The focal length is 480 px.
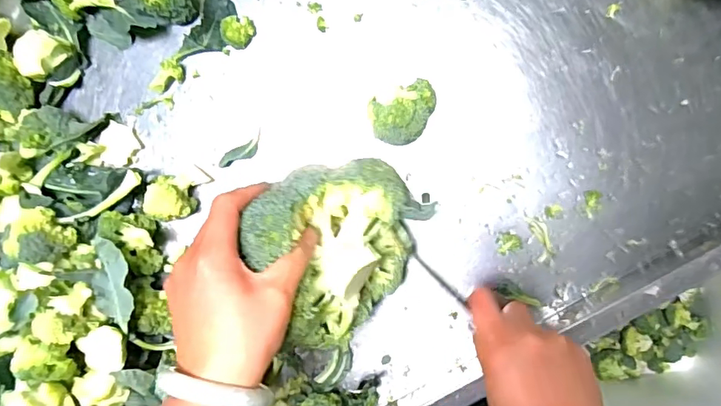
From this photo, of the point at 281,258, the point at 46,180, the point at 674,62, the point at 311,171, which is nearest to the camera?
the point at 281,258

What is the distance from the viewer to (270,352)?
30.5cm

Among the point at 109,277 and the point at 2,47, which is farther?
the point at 2,47

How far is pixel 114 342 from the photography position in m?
0.439

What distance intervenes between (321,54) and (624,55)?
0.905 feet

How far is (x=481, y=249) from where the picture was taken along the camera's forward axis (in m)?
0.447

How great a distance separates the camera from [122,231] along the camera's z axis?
1.479ft

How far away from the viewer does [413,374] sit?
46.3cm

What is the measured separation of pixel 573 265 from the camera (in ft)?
1.421

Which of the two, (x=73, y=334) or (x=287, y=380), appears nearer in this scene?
(x=73, y=334)

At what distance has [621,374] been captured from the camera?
107.0cm

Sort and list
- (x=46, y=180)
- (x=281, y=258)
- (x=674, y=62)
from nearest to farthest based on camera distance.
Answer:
1. (x=281, y=258)
2. (x=674, y=62)
3. (x=46, y=180)

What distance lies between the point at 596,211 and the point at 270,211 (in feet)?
0.956

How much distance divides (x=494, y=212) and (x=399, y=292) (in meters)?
0.118

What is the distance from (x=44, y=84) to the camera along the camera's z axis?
1.544ft

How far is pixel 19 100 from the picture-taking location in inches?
17.98

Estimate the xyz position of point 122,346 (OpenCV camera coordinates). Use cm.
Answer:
(-21.0, 12.7, 44.0)

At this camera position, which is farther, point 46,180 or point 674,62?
point 46,180

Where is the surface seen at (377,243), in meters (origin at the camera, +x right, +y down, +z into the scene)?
(0.015, 0.035, 0.414)

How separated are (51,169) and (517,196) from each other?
1.436 ft

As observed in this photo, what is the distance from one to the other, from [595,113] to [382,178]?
0.217 metres

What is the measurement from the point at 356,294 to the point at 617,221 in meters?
0.248

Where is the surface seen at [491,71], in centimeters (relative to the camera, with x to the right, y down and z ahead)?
(12.1, -12.0, 43.6)
